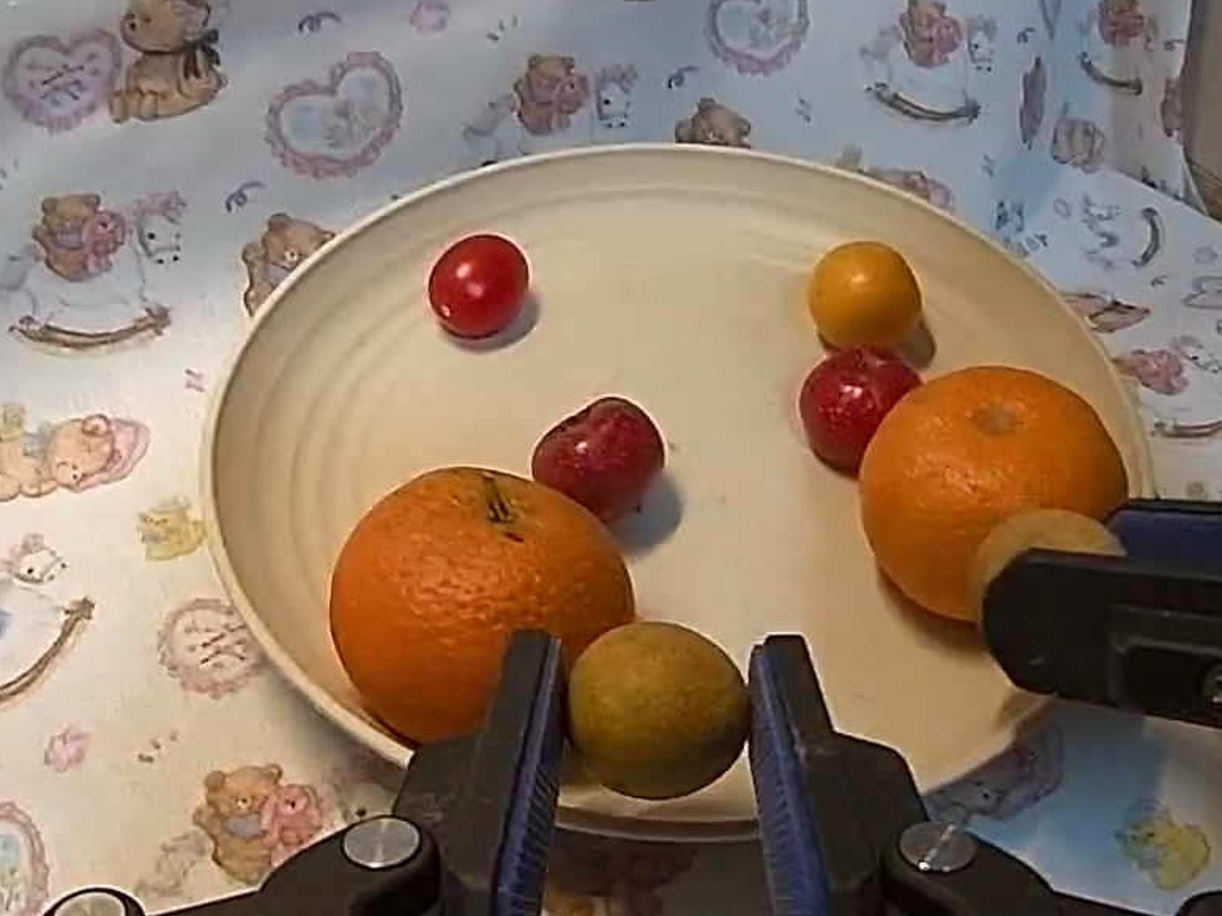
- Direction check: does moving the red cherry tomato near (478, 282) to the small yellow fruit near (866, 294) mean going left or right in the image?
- Right
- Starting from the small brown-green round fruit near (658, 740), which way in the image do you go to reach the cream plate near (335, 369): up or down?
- Up
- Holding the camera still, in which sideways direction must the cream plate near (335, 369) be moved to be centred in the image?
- Right
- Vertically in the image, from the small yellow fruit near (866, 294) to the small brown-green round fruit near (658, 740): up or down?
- Down
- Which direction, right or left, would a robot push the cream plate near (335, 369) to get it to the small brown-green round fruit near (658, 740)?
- Right
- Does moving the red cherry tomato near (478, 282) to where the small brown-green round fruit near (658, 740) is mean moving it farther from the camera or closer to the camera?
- Closer
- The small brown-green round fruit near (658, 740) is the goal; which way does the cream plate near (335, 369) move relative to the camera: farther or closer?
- Closer
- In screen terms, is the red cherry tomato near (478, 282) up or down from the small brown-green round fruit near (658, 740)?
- Up
